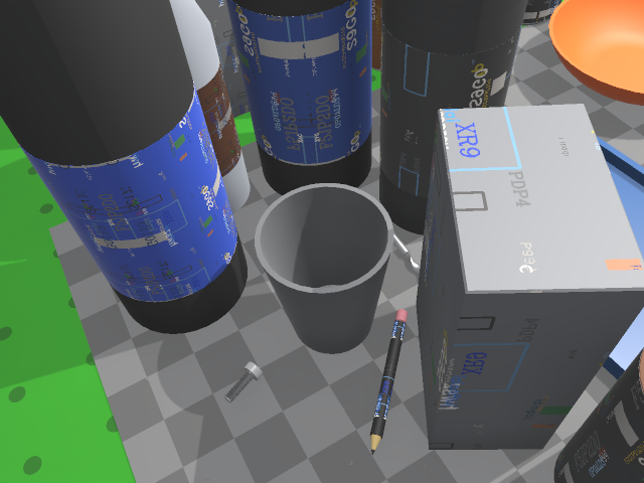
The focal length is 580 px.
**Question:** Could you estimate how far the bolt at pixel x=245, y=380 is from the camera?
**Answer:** approx. 35.0 cm

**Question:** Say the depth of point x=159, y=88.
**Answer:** approx. 25.2 cm

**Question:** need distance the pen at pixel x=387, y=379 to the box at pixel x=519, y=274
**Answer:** approx. 16.4 cm

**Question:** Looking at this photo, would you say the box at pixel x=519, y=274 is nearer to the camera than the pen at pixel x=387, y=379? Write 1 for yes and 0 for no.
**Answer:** 1

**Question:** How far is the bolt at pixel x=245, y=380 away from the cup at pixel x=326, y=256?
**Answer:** approx. 9.1 cm

